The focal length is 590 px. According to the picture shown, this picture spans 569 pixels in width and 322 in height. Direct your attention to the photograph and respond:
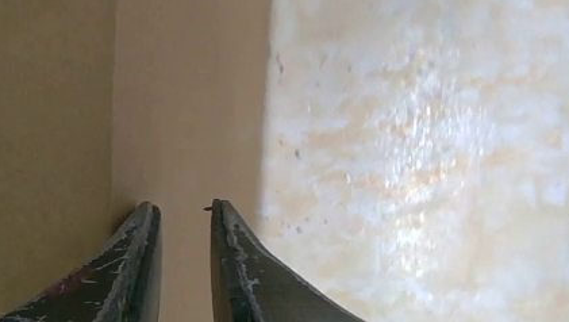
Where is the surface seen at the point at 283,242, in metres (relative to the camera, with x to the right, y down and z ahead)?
(-0.002, 0.045, 0.332)

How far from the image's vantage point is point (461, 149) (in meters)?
0.318

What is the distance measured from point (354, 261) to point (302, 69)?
110 millimetres

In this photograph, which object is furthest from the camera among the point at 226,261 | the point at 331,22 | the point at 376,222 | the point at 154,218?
the point at 376,222

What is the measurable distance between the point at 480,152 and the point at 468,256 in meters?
0.058

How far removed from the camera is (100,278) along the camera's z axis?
9.1cm

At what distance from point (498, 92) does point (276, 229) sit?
13.5 cm

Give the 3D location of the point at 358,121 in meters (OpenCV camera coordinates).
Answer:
(0.038, -0.021, 0.315)

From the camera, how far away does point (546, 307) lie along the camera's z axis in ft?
1.117

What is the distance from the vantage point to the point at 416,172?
0.322 meters

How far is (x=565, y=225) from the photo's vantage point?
0.328m

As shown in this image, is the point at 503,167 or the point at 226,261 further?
the point at 503,167

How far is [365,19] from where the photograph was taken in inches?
11.87

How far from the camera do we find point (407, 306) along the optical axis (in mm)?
341

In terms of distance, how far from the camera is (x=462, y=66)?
0.307 m

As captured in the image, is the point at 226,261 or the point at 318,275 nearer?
the point at 226,261

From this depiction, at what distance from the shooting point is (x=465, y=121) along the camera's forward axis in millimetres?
315

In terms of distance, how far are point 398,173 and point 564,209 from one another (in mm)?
86

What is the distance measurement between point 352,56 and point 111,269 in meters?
0.232

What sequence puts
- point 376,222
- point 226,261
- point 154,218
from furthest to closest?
point 376,222 > point 154,218 > point 226,261

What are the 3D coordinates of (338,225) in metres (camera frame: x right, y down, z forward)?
(0.028, 0.035, 0.329)

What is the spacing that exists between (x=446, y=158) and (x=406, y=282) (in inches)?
2.84

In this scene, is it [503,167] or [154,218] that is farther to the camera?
[503,167]
